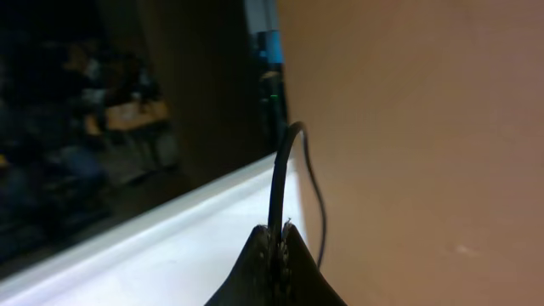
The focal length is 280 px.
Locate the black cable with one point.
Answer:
[285, 161]

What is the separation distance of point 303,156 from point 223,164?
0.631 ft

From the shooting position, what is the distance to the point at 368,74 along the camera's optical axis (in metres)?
0.345

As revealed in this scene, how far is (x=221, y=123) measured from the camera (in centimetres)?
60.4

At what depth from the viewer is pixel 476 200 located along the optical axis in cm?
29.5

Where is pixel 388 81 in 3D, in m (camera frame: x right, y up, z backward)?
(0.141, 0.084, -0.327)

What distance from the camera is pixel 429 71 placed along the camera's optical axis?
0.285m

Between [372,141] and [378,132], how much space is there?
0.018 m

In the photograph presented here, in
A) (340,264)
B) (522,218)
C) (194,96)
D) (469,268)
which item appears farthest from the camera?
(194,96)

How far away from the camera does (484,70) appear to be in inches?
9.82

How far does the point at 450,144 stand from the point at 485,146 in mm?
31

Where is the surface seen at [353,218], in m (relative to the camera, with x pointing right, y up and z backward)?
(0.143, -0.114, -0.469)

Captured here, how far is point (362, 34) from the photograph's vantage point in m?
0.332

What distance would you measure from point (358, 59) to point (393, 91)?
6.1cm

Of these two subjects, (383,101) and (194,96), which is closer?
(383,101)

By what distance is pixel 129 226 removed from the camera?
1.412 ft

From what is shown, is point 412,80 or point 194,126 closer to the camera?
point 412,80

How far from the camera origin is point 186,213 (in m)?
0.450
